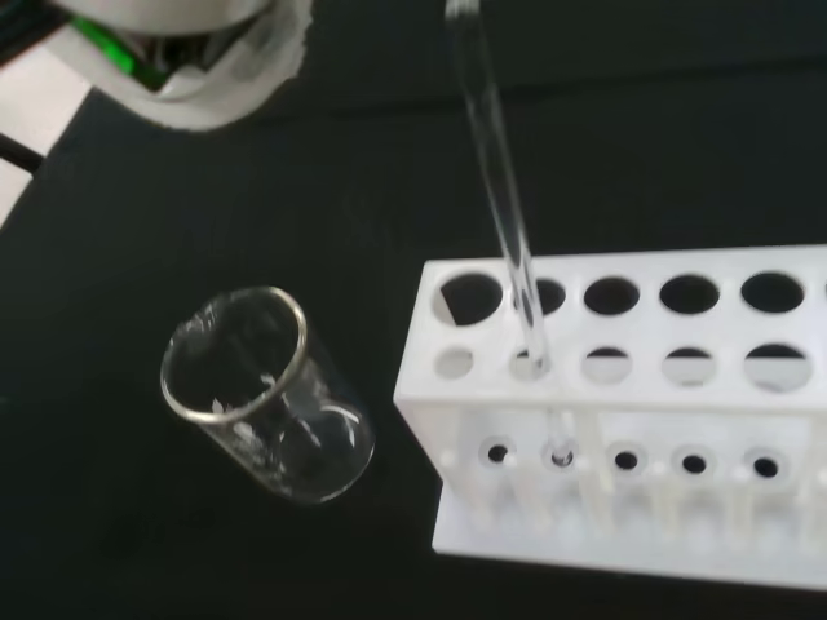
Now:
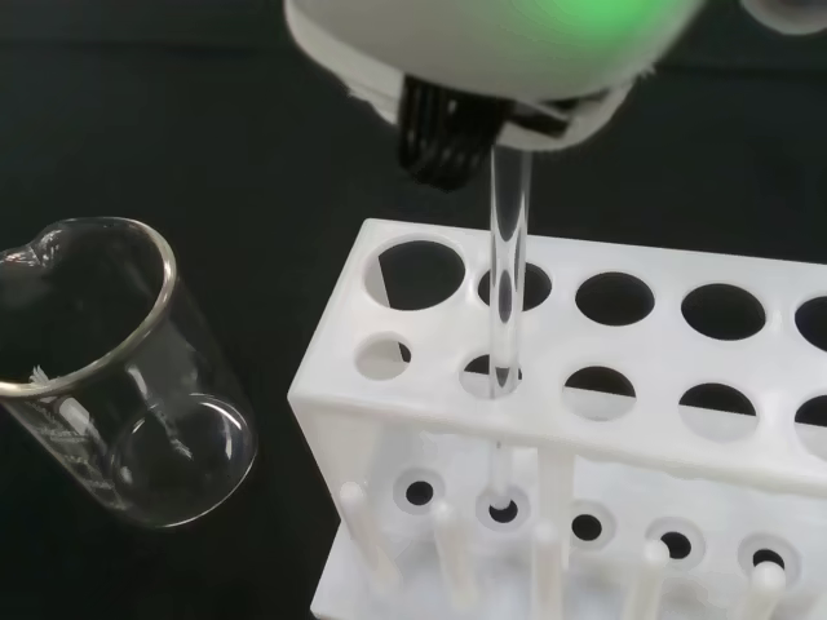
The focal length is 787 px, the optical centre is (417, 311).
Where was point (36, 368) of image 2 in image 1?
[214, 400]
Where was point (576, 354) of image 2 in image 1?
[589, 340]
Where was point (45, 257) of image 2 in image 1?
[209, 323]
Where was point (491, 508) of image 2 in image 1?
[553, 457]
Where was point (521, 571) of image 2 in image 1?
[580, 499]
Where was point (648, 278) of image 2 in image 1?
[633, 277]
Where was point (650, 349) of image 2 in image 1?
[639, 329]
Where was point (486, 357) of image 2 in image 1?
[526, 351]
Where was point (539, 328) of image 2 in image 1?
[560, 325]
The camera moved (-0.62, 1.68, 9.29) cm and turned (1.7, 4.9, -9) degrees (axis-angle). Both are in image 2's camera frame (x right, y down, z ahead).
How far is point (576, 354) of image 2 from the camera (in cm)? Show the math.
Match in image 1: (589, 340)
Lens distortion: small
Corrected for the turn = (589, 340) rotated by (-1.7, -4.9, 9) degrees = (512, 384)
Disparity in x = 512 - 576 = -64 px
Pixels from centre = 512 - 417 = 95 px
Depth = (focal length · move right - pixels from centre · move ahead) / disparity = (787 · (-0.62) - 95 · 9.29) / (-64) = (-487.94 - 882.55) / (-64) = -1370.49 / (-64) = 21.4 cm
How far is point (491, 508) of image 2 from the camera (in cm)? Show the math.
Match in image 1: (553, 457)
Lens distortion: small
Corrected for the turn = (553, 457) rotated by (-1.7, -4.9, 9) degrees = (459, 494)
Disparity in x = 459 - 491 = -32 px
Pixels from centre = 459 - 417 = 42 px
Depth = (focal length · move right - pixels from centre · move ahead) / disparity = (787 · (-0.62) - 42 · 9.29) / (-32) = (-487.94 - 390.18) / (-32) = -878.12 / (-32) = 27.4 cm
